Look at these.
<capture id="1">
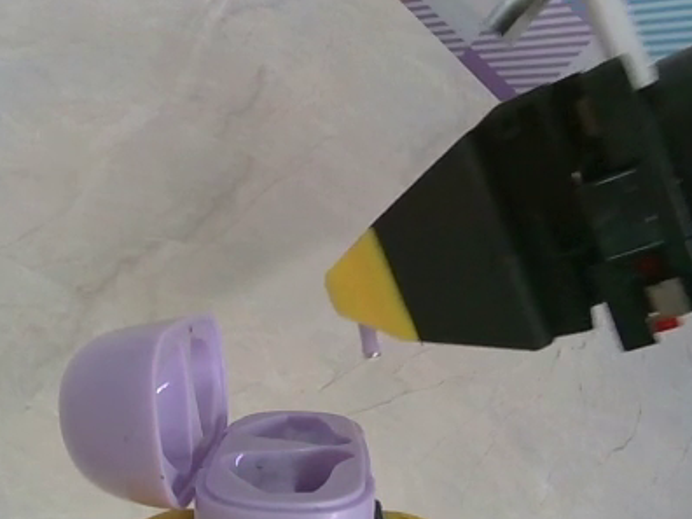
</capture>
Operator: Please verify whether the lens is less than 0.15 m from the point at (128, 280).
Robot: no
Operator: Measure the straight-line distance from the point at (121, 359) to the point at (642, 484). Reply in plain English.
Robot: Around 0.421 m, point to point.
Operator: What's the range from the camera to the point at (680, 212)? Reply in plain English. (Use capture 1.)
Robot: 0.156 m or so.
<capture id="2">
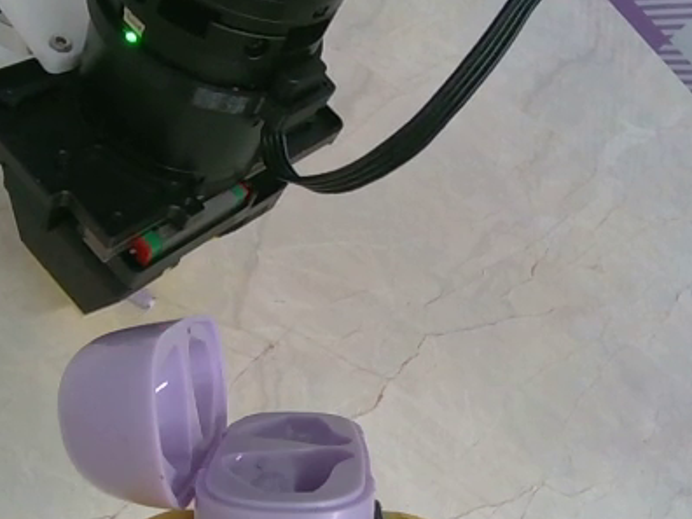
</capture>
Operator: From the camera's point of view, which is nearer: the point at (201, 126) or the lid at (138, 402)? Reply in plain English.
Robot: The lid at (138, 402).
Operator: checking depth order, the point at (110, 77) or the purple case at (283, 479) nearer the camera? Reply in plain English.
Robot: The purple case at (283, 479).
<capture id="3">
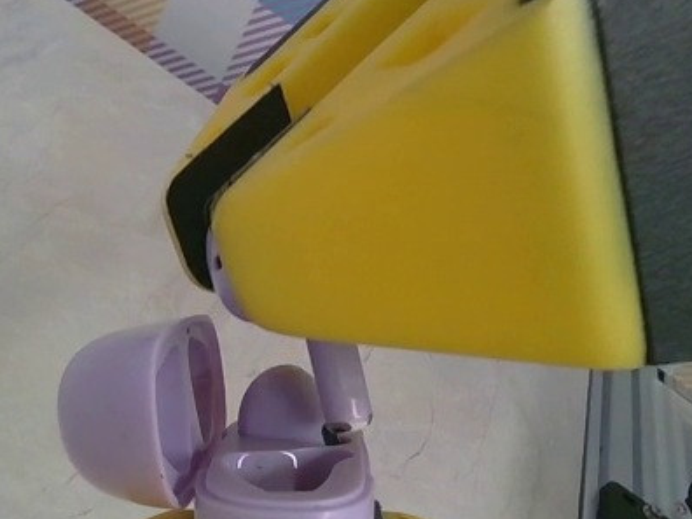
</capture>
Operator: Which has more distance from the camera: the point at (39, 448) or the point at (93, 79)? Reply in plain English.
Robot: The point at (93, 79), by depth.
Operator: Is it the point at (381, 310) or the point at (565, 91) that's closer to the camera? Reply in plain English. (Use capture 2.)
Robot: The point at (381, 310) is nearer.
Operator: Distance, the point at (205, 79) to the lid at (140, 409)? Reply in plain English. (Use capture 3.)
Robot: Approximately 0.675 m.
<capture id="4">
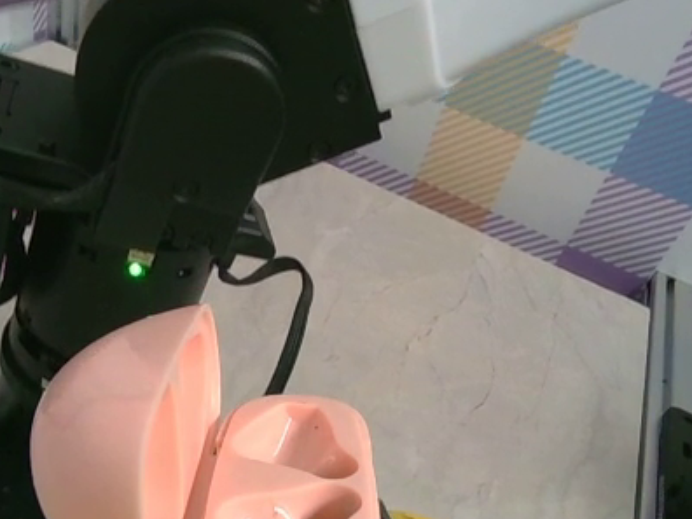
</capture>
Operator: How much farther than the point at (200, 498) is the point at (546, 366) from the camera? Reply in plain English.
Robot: The point at (546, 366) is farther by 0.483 m.
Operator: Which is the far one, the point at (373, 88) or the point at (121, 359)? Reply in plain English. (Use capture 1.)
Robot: The point at (373, 88) is more distant.
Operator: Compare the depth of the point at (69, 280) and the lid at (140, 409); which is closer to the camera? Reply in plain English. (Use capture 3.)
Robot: The lid at (140, 409) is the nearer one.
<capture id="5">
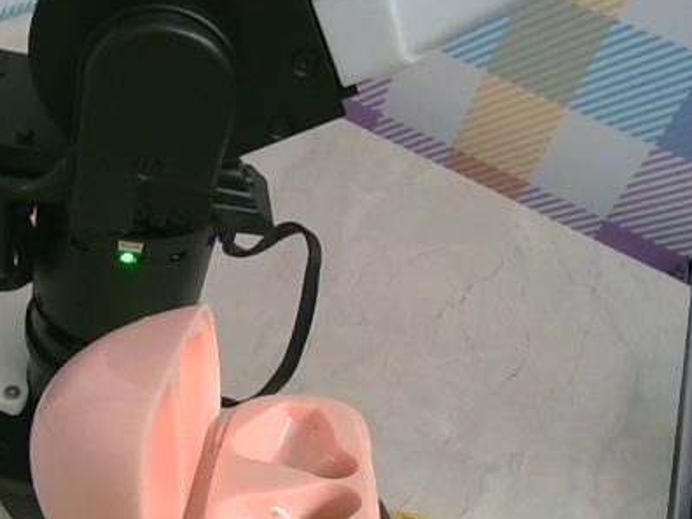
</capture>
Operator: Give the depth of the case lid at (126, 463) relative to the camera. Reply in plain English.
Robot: Estimated at 0.060 m.
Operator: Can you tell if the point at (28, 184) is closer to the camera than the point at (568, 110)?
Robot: yes
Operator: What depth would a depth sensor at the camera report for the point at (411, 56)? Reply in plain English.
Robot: It's roughly 0.167 m from the lens.
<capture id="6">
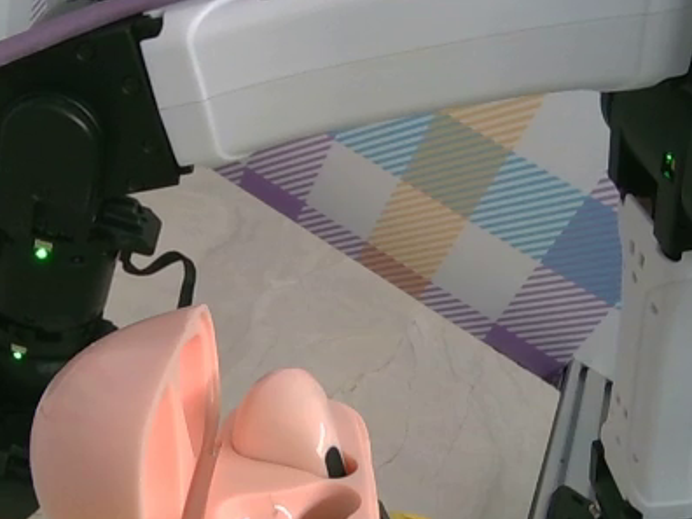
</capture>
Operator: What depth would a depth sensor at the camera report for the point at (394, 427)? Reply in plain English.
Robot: Its depth is about 0.566 m.
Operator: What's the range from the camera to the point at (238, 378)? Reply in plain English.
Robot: It's roughly 0.534 m from the lens.
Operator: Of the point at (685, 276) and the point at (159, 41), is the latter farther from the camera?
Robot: no
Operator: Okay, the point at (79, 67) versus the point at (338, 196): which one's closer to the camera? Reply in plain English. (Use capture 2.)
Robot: The point at (79, 67) is closest.
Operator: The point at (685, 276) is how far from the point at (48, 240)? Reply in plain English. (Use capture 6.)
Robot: Close to 0.262 m.
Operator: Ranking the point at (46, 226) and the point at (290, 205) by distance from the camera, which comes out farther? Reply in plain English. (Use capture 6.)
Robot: I'd go with the point at (290, 205).
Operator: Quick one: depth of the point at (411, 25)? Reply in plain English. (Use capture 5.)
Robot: It's 0.162 m away.
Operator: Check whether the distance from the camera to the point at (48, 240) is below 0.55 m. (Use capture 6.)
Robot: yes
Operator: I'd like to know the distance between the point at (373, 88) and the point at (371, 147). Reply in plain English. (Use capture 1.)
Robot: Around 0.075 m, point to point.
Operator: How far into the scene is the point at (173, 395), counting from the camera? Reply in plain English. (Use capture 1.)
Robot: Roughly 0.082 m.
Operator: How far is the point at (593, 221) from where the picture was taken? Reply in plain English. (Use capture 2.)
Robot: Depth: 0.446 m.
